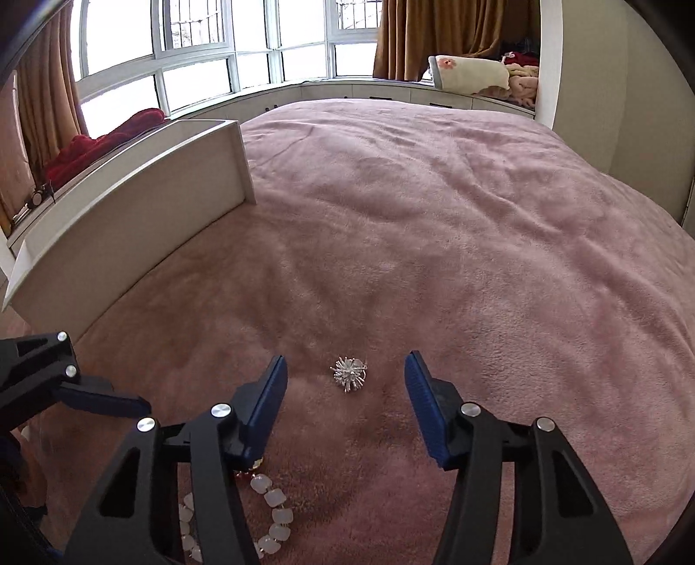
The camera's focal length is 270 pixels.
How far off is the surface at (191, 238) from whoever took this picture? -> 9.6 in
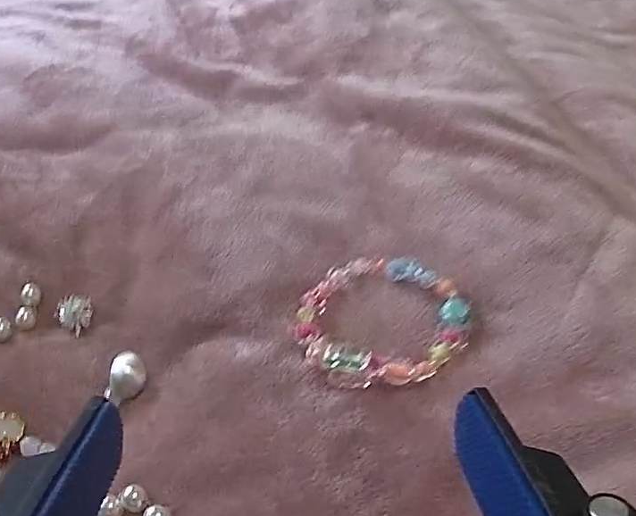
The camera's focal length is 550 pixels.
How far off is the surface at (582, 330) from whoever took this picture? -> 8.6 in
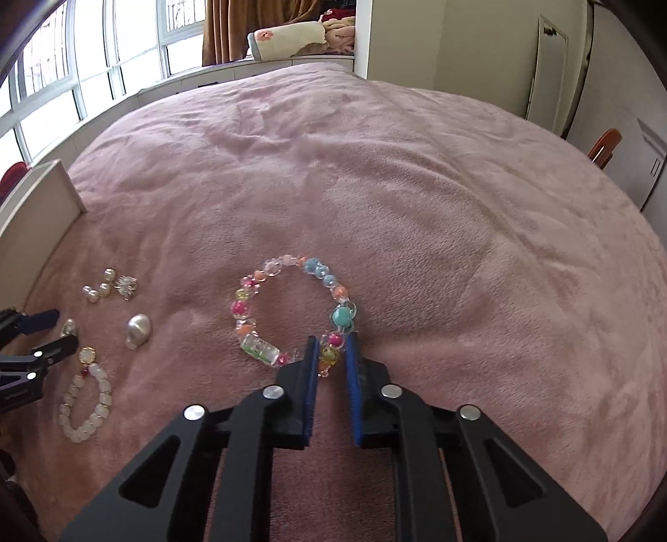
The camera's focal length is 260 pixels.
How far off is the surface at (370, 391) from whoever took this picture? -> 3.3 in
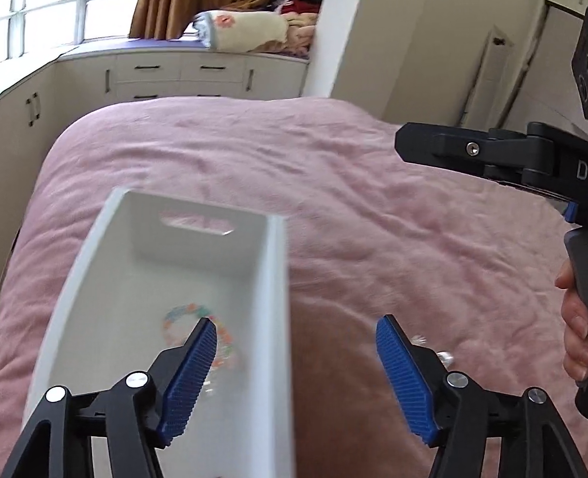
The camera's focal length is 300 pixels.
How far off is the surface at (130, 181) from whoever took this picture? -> 16.7 in
